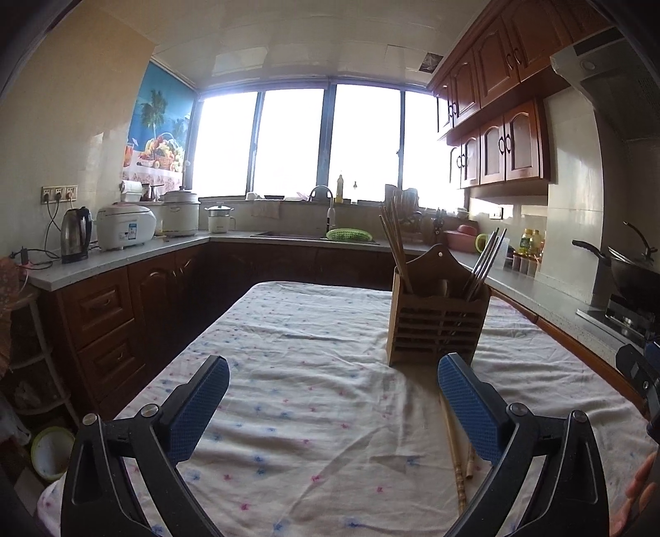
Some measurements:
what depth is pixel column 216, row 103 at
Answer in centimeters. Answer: 186.8cm
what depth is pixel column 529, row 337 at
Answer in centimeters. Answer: 45.6cm
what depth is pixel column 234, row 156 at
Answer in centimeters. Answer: 202.2cm
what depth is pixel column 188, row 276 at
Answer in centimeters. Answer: 128.2cm
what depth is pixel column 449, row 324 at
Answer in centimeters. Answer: 34.9cm
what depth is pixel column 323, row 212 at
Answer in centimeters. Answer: 191.3cm
